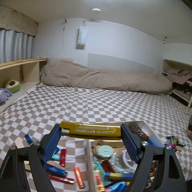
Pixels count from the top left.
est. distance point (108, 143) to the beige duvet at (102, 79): 86.1 centimeters
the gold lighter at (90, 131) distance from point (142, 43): 161.4 centimeters
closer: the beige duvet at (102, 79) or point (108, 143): point (108, 143)
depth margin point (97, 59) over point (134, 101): 37.1 centimeters
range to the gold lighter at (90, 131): 9.8 centimeters
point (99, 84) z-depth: 103.6 centimeters
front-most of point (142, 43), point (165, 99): point (165, 99)
